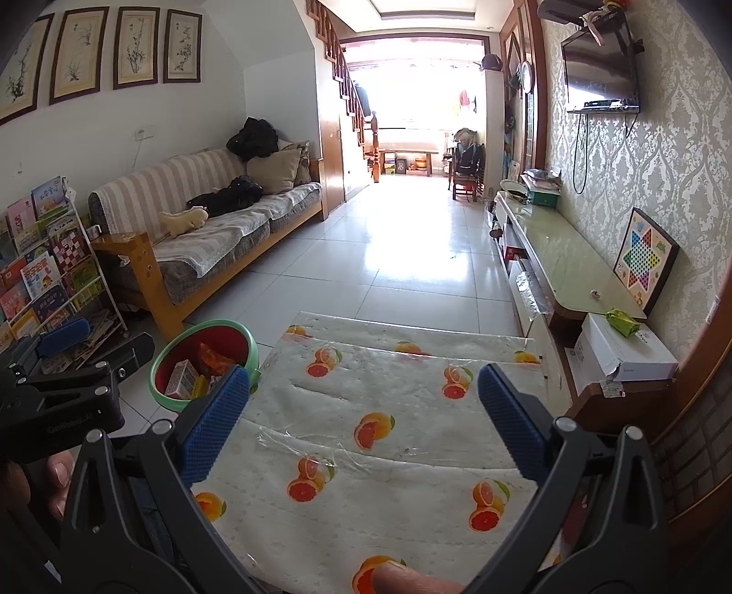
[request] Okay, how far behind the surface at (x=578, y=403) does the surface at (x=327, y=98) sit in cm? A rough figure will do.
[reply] 181 cm
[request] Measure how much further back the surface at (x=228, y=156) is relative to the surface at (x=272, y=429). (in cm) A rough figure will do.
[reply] 156 cm
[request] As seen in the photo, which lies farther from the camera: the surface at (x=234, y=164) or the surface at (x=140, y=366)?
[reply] The surface at (x=234, y=164)
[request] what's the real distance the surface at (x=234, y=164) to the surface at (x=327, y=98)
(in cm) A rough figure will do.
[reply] 114 cm
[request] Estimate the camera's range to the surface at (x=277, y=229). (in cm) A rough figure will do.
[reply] 183 cm
